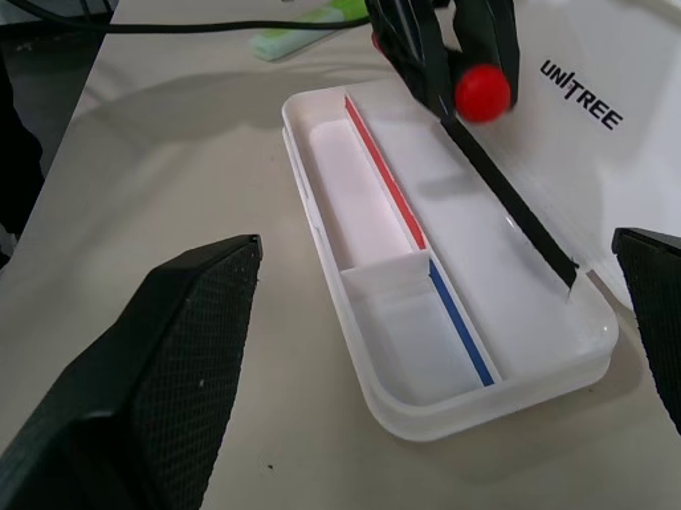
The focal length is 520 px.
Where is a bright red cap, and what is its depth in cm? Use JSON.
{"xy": [482, 90], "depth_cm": 17.5}
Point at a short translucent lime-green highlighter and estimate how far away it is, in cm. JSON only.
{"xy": [297, 36], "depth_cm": 36.0}
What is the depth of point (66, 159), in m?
0.265
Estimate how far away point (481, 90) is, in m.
0.175
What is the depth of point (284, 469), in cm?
13.8
